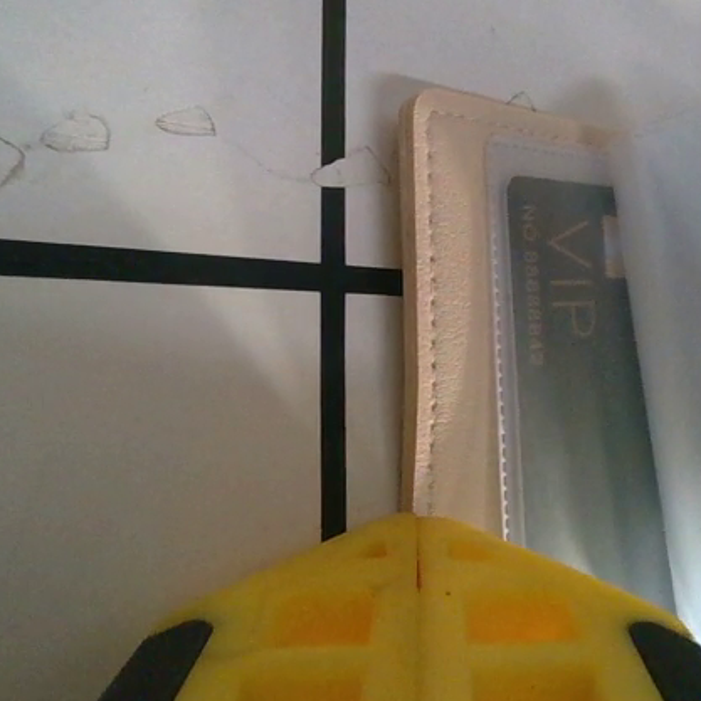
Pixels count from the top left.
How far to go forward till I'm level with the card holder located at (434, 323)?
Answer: 1.6 centimeters
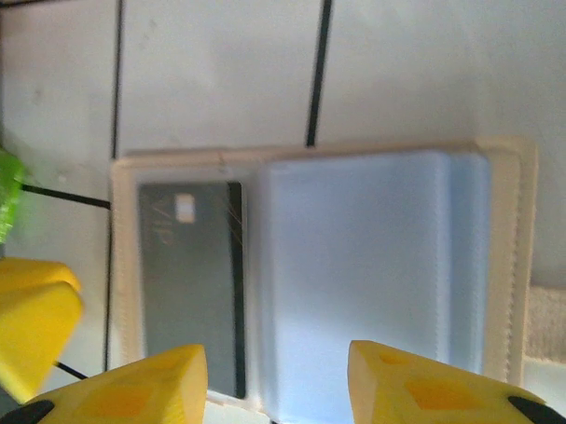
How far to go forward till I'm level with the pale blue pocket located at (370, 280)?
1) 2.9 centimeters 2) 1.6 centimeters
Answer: 1) 2.9 centimeters
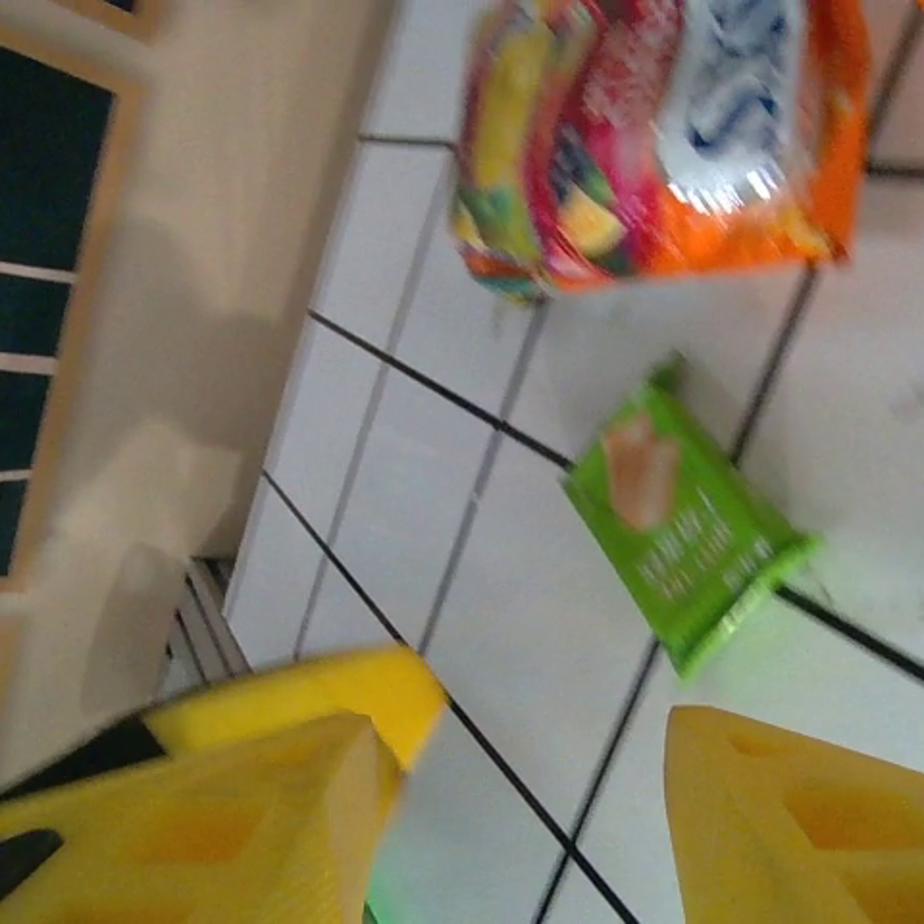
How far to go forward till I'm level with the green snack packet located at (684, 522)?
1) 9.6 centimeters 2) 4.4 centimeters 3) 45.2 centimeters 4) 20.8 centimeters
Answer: 1) 9.6 centimeters
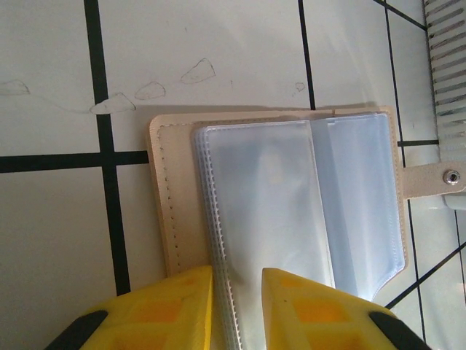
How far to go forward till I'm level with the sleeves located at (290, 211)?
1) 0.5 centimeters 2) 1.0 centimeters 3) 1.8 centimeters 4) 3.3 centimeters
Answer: 4) 3.3 centimeters
